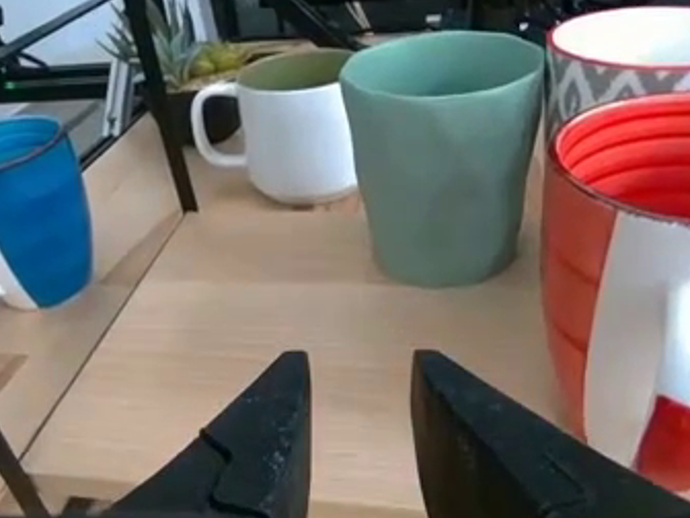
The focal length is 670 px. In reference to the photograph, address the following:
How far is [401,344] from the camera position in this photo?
0.292 meters

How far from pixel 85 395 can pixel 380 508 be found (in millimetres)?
138

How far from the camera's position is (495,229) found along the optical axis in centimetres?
30.6

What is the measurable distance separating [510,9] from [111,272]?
0.444 meters

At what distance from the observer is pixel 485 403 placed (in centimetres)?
8.6

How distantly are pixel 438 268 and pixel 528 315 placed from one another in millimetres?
45

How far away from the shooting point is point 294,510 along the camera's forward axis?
7.4 cm

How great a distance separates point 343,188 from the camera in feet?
1.599

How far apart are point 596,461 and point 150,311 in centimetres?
28.4

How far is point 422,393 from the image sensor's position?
97mm

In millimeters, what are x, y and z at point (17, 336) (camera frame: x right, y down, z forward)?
(-200, 47, 395)

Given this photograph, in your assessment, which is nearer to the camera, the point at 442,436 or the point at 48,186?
the point at 442,436

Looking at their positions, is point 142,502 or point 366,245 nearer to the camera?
point 142,502

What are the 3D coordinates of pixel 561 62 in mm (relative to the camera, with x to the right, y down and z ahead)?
(81, -74, 258)

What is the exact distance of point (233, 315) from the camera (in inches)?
12.63

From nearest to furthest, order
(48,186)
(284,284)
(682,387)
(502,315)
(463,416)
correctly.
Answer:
1. (463,416)
2. (682,387)
3. (502,315)
4. (284,284)
5. (48,186)

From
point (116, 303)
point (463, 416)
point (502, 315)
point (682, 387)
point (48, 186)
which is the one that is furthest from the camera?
point (116, 303)

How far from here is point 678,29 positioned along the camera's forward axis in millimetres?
284

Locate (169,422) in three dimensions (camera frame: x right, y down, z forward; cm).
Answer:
(-7.1, 6.6, 26.5)

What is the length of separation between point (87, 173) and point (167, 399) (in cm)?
37.2

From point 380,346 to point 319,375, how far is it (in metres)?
0.031

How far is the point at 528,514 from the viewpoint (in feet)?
0.215

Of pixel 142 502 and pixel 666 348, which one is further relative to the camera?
pixel 666 348
